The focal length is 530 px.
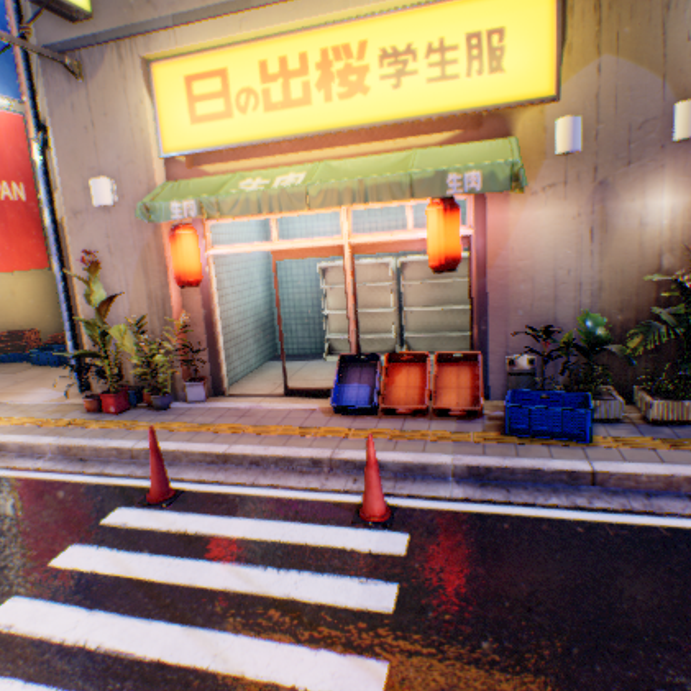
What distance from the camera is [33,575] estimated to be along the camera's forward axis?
452 cm

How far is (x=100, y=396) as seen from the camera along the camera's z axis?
332 inches

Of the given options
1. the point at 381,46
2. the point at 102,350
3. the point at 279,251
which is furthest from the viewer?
the point at 102,350

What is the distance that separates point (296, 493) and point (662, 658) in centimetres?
346

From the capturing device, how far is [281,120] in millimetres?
7448

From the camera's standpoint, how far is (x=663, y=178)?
673cm

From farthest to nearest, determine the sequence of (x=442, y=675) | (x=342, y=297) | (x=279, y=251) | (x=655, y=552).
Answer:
(x=342, y=297) > (x=279, y=251) > (x=655, y=552) > (x=442, y=675)

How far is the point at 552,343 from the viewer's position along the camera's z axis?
24.4 ft

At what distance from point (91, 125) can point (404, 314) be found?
654cm

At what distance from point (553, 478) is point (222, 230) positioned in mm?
6639

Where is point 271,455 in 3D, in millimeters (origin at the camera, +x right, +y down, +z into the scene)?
(-917, 1334, 6352)

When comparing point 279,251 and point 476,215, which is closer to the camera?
point 476,215

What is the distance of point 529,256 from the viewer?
726 centimetres

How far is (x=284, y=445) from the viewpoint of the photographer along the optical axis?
21.6 ft

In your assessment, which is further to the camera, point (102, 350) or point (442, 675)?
point (102, 350)

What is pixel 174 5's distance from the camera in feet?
24.0

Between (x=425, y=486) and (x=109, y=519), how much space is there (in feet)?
11.1

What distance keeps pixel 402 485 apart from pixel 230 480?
2.02m

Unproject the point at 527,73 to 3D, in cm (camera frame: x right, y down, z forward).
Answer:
(223, -338, 665)

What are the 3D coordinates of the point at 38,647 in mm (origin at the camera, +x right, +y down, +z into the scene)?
(-2234, 2189, 3675)

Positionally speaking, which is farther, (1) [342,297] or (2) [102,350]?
(1) [342,297]

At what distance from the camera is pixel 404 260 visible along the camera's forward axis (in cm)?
1013

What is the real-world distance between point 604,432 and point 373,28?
19.3 feet
